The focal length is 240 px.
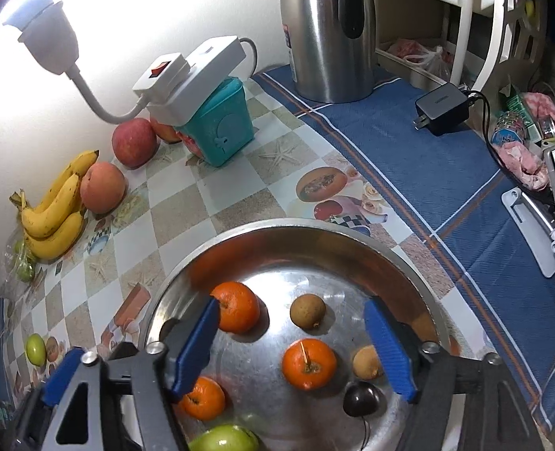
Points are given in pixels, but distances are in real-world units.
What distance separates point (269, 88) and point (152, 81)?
24.1cm

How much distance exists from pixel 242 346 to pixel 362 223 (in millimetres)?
148

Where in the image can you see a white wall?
(141,11)

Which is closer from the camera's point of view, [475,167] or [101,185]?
[475,167]

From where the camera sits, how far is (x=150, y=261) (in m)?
0.23

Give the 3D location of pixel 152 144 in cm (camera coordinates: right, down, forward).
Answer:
(-19.0, -12.4, 32.0)

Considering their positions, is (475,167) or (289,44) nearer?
(475,167)

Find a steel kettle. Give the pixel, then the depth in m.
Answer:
[331,30], 0.225 m

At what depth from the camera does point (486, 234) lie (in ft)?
0.57

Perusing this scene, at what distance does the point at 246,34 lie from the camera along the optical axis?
0.33 metres

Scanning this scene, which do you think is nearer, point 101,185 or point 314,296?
point 314,296

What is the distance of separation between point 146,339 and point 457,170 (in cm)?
35.5

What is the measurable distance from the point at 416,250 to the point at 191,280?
19.5cm

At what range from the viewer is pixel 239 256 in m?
0.20

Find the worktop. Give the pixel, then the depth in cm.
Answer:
(228, 201), 25.1 cm

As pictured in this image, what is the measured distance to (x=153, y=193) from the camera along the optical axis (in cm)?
28.5

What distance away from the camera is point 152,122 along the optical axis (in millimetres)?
302

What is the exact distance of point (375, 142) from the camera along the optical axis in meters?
0.26

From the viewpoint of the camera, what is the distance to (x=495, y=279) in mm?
152

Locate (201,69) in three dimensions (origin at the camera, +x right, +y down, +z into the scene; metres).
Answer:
(-0.072, -0.145, 0.184)

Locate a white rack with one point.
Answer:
(502, 34)

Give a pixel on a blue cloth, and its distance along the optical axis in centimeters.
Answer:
(430,169), 22.4 centimeters
